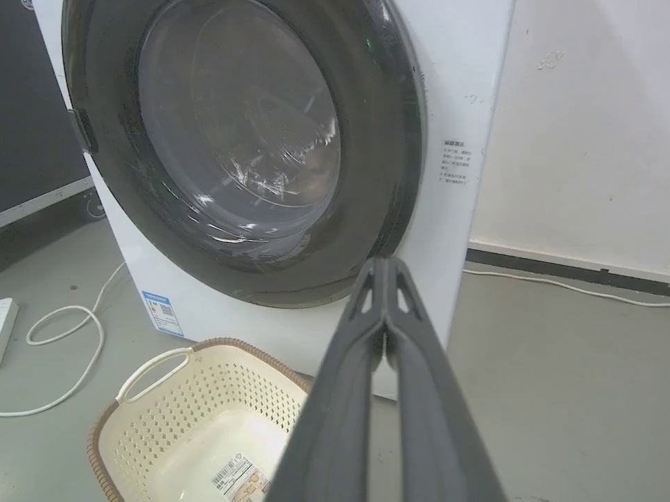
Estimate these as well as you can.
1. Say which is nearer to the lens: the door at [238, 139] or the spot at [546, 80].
The door at [238, 139].
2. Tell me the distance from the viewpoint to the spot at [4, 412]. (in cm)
66.7 cm.
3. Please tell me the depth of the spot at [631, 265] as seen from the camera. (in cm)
80.6 cm.
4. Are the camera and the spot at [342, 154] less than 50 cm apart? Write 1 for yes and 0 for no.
1
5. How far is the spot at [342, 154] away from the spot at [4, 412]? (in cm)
80.0 cm.
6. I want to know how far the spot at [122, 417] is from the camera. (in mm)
503 mm.
